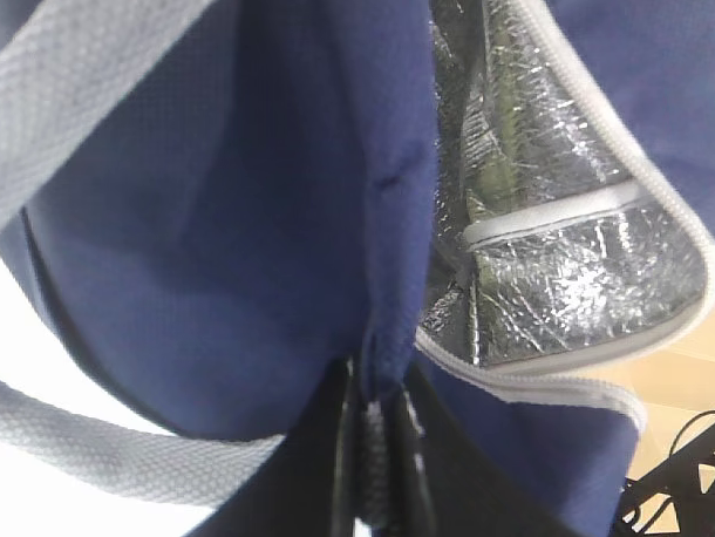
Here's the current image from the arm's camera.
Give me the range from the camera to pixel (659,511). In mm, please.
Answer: 568 mm
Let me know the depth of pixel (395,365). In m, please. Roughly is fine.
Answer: 0.11 m
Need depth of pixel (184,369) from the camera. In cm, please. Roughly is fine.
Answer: 13 cm
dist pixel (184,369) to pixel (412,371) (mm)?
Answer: 56 mm
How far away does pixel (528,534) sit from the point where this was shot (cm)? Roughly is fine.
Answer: 6 cm
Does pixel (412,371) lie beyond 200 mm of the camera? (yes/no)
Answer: No
